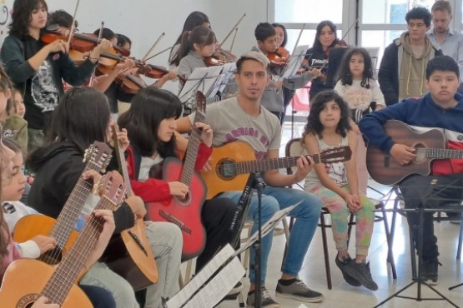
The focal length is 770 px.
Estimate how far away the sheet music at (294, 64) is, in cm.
665.6
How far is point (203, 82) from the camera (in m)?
5.133
